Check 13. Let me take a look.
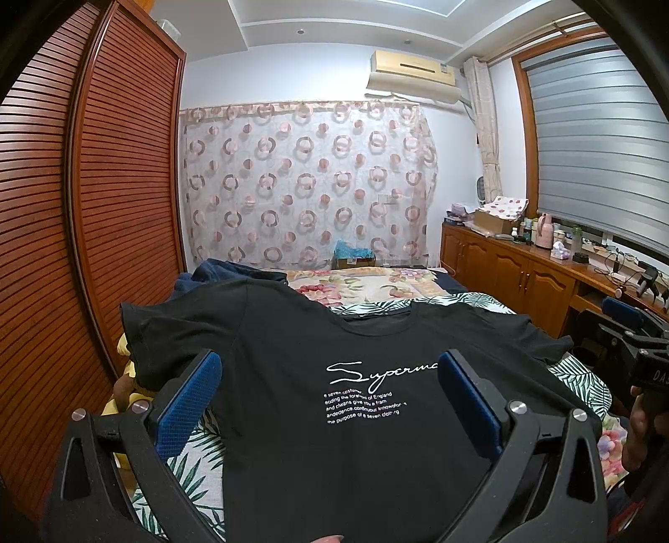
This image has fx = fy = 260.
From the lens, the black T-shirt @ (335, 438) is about 24 cm away.
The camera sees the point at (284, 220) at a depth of 205 cm.
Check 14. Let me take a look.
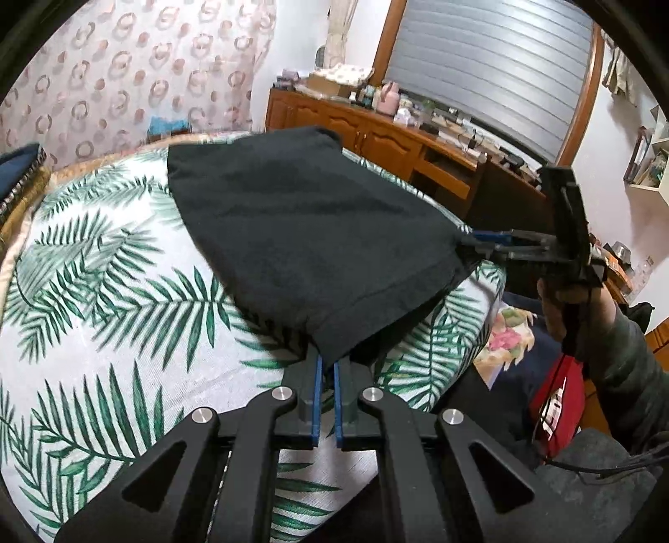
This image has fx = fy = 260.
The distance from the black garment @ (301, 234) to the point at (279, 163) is 10 cm.
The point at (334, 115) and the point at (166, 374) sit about 167 cm from each other.
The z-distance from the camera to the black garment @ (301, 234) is 19 cm.
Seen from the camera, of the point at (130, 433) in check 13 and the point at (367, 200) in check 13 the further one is the point at (367, 200) in check 13.
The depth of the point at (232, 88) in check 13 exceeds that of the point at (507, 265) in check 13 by 22 cm.
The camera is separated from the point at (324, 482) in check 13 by 19 cm.
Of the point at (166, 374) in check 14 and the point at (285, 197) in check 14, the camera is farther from the point at (285, 197) in check 14.
